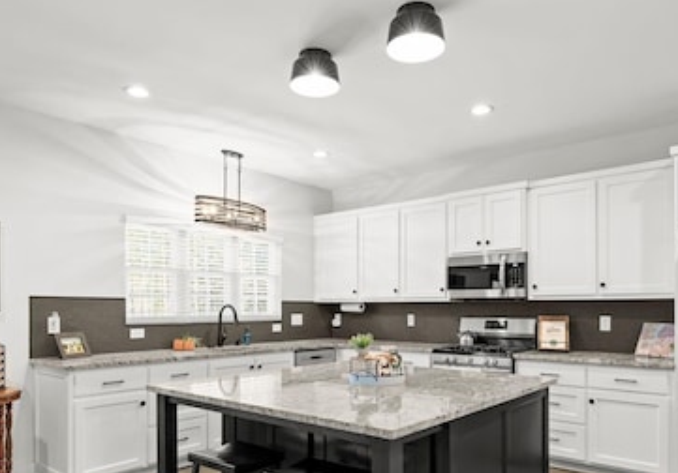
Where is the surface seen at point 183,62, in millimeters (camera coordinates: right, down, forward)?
(-920, -1006, 3465)

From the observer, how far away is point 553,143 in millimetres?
4940

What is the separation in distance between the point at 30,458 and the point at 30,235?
1.66 m

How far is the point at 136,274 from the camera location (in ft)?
15.8

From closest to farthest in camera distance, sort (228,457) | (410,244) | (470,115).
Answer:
(228,457)
(470,115)
(410,244)

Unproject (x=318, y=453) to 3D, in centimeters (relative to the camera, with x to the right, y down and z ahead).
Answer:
(-10, 106, 255)

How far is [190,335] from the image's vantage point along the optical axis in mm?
5130

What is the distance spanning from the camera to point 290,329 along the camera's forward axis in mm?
6092

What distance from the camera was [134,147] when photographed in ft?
16.1

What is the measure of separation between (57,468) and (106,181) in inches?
89.3

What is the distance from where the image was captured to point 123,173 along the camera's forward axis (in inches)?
189

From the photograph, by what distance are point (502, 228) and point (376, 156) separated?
4.63 feet

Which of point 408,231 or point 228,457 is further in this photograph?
point 408,231

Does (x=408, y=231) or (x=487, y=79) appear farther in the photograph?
(x=408, y=231)

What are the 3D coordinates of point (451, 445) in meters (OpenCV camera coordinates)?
(0.45, 0.83, 2.06)

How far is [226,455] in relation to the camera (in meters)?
2.45

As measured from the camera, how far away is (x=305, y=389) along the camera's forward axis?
2.55 metres

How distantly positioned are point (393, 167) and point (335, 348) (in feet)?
6.66

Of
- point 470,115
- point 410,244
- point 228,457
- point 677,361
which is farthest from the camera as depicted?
point 410,244

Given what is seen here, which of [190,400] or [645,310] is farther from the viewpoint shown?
[645,310]

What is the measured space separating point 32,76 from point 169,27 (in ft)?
4.00

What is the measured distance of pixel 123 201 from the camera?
4762 mm

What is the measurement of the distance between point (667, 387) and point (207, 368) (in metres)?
3.50
